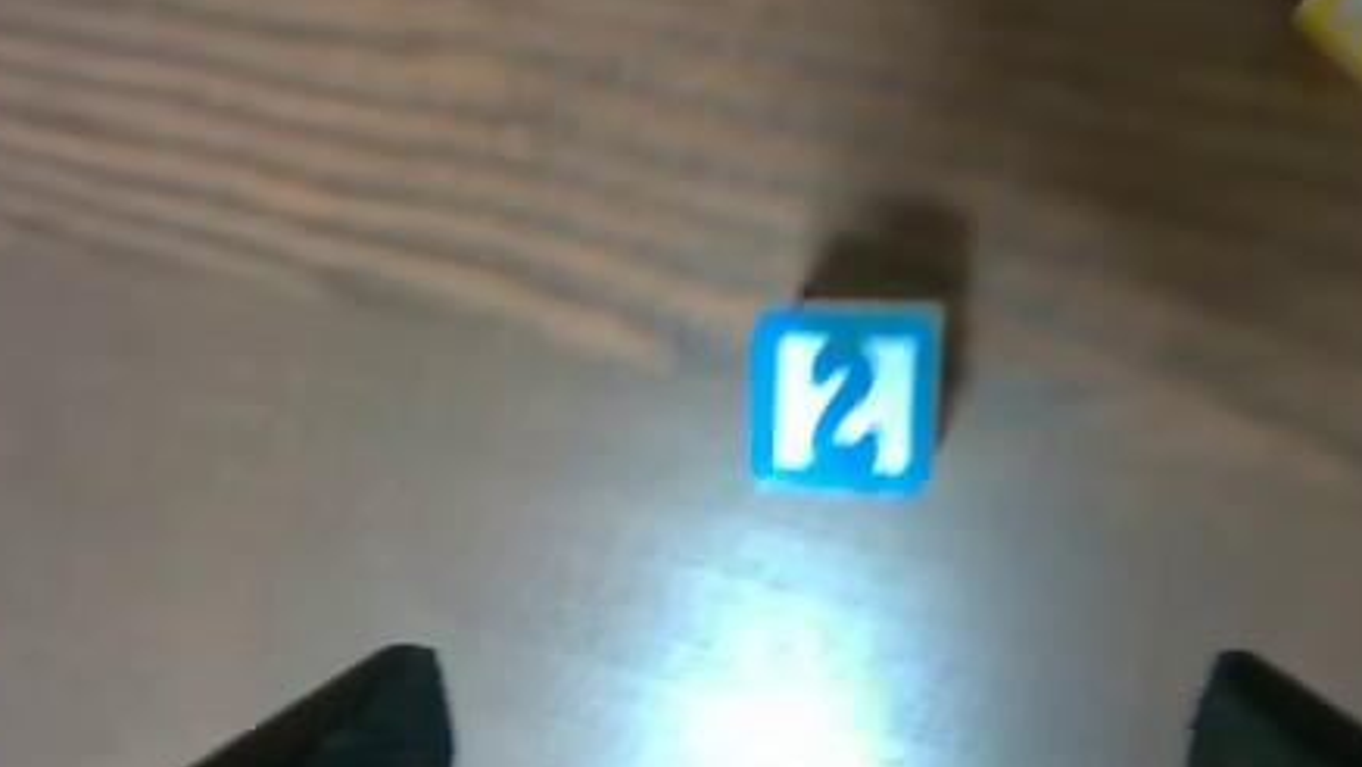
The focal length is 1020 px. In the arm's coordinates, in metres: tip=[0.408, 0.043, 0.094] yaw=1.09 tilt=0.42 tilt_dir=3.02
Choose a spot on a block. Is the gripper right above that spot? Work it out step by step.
Block: pixel (843, 356)
Where the gripper would land: (893, 487)
Offset right in the image ≈ -0.005 m
Offset up in the image ≈ 0.028 m
Image right, in the arm's axes = (cos(yaw), sin(yaw)) = (cos(1.09), sin(1.09)) = (0.462, 0.887)
Image up, in the arm's axes = (-sin(yaw), cos(yaw)) = (-0.887, 0.462)
Move = offset right × image right + offset up × image up = -0.005 × (0.462, 0.887) + 0.028 × (-0.887, 0.462) = (-0.027, 0.009) m
Target = tip + move = (0.408, 0.043) + (-0.027, 0.009) = (0.381, 0.052) m
Distance to move = √((-0.027)² + 0.009²) = 0.028 m
Lined up (within 0.02 m)? 0.028 ≥ 0.02, so no
